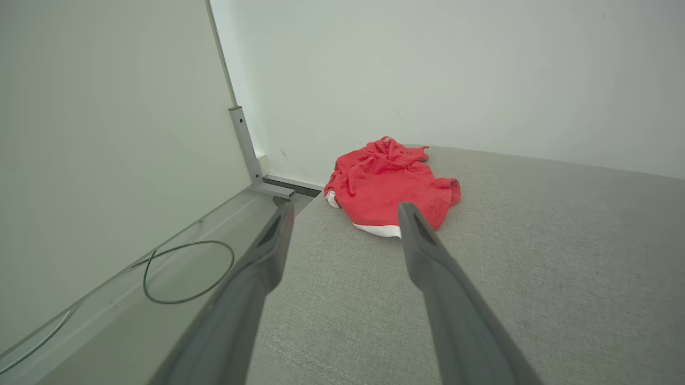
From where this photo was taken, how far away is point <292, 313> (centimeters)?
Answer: approx. 28.2 cm
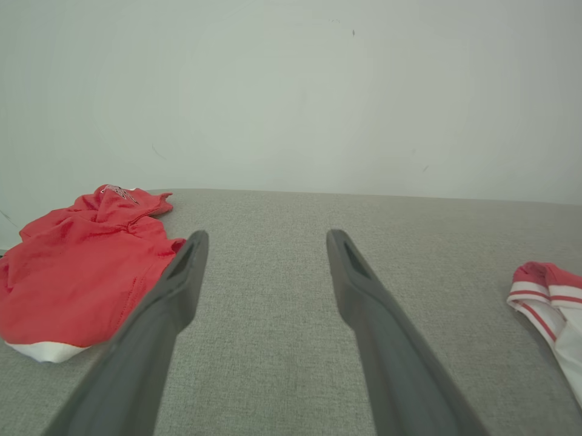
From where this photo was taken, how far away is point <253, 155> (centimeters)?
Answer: approx. 64.6 cm
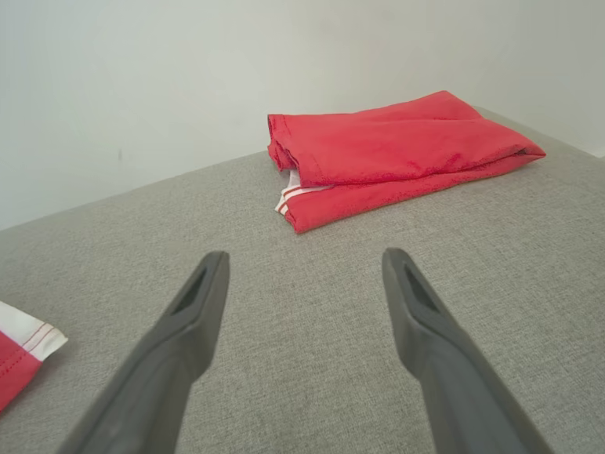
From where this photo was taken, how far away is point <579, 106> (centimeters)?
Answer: approx. 70.7 cm
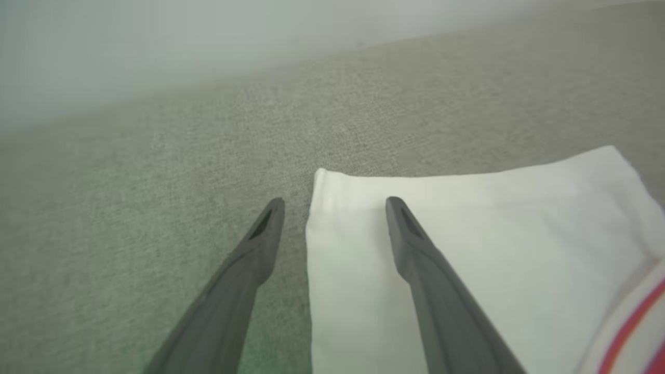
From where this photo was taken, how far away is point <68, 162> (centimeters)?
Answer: approx. 13.3 cm
